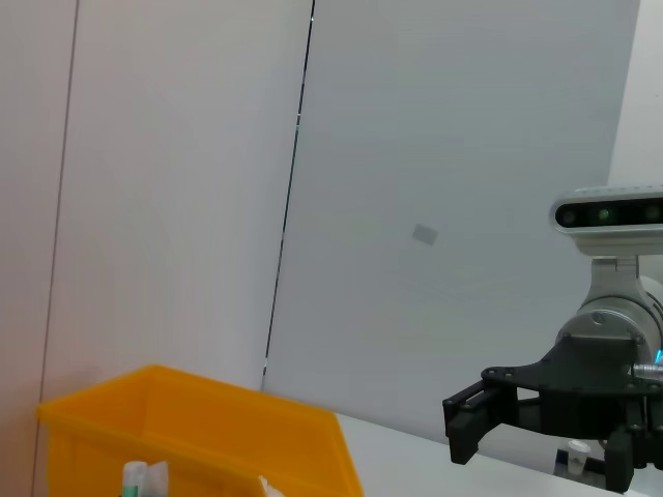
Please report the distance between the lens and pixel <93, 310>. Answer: About 55.7 cm from the camera.
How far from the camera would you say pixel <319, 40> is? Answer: Roughly 82.6 cm.
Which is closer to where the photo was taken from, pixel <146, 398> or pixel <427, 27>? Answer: It's pixel <146, 398>.
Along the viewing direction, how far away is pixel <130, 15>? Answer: About 53.3 cm from the camera.
